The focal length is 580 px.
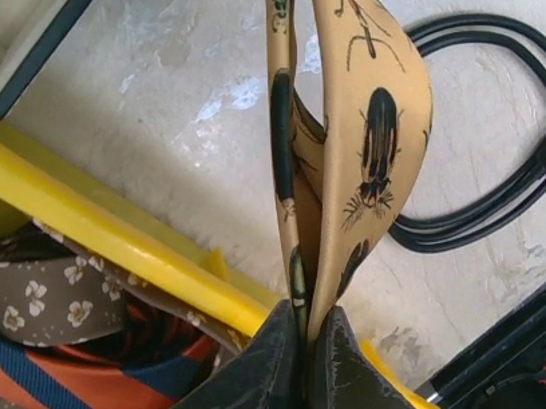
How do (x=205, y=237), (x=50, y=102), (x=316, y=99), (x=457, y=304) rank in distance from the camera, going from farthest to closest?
1. (x=457, y=304)
2. (x=205, y=237)
3. (x=316, y=99)
4. (x=50, y=102)

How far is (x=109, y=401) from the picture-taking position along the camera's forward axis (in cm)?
24.1

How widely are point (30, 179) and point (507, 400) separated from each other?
14.13 inches

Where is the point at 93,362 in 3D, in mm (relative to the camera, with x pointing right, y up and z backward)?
(-69, -61, -231)

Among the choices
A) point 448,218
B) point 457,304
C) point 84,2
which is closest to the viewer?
point 84,2

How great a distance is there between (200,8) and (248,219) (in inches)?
4.20

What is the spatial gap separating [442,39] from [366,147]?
17.6 cm

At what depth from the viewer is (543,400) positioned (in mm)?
401

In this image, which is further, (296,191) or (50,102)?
(50,102)

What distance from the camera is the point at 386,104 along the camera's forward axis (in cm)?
11.7

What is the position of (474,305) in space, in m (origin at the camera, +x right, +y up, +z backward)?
(0.139, -0.069, -0.383)

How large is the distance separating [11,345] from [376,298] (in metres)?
0.207

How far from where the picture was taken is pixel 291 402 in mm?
86

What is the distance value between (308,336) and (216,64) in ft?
0.543

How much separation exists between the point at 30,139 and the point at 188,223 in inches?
3.13

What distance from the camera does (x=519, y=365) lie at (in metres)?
0.418

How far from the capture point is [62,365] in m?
0.225

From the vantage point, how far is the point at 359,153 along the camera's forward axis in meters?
0.113

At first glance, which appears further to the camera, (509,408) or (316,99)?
(509,408)

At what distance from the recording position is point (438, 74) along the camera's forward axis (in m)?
0.282

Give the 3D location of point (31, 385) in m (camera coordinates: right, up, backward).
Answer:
(-0.093, -0.071, -0.236)

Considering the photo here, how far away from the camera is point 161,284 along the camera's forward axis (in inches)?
8.78
